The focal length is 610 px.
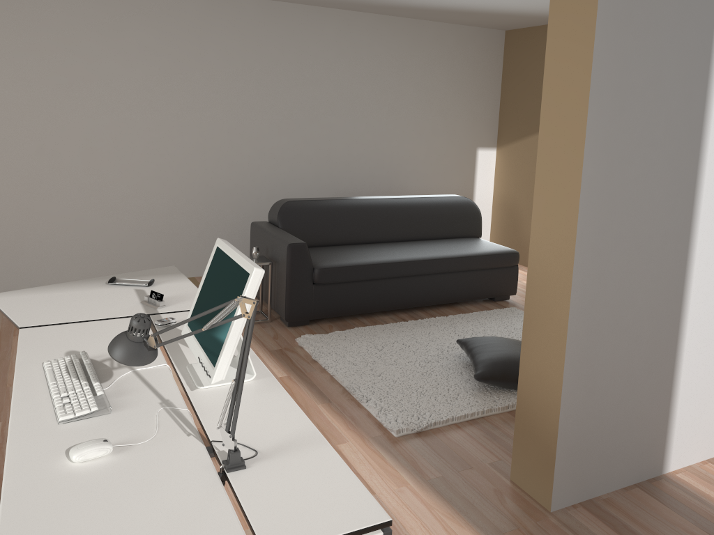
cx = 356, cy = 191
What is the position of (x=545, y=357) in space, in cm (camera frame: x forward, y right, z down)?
(256, 79, 69)

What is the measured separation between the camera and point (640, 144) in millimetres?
2500

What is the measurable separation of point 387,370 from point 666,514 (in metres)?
1.67

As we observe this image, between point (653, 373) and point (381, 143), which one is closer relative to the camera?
point (653, 373)

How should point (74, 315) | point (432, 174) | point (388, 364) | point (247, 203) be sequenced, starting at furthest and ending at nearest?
point (432, 174)
point (247, 203)
point (388, 364)
point (74, 315)

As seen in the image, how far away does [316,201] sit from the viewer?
5.33 metres

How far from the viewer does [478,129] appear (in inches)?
278

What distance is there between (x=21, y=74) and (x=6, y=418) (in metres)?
2.94

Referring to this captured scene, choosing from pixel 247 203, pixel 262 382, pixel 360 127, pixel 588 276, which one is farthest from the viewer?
pixel 360 127

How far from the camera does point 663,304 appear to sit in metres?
2.70

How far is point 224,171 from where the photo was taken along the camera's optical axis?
5.80m

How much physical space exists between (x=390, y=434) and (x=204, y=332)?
4.78ft

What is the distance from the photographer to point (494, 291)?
5.38 meters

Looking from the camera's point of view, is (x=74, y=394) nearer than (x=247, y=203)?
Yes

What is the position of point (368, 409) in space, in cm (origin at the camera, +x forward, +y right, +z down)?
(335, 6, 119)

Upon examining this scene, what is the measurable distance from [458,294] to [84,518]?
4113mm

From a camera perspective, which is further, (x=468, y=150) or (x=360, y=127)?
(x=468, y=150)

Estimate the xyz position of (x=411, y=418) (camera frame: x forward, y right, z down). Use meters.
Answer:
(3.23, 0.28, 1.19)

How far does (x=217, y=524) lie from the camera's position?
136cm

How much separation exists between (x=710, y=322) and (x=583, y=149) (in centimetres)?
122

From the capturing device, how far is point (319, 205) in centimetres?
530

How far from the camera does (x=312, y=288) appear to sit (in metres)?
4.58

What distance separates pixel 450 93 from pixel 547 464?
15.8 ft
